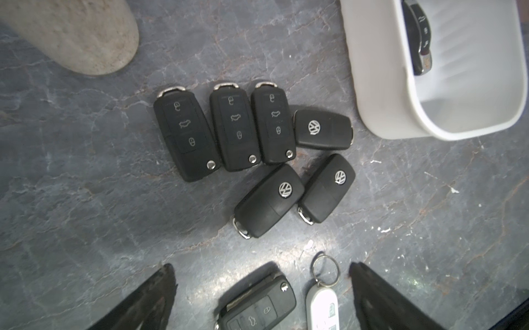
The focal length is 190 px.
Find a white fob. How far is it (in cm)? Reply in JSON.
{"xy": [322, 305], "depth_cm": 17.2}
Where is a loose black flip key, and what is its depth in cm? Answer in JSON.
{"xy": [257, 303], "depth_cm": 15.0}
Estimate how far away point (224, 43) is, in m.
0.166
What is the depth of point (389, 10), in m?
0.140
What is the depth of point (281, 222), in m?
0.176
